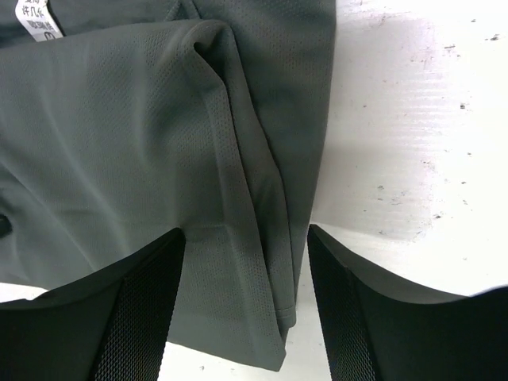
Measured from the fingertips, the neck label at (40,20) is 152 millimeters away.
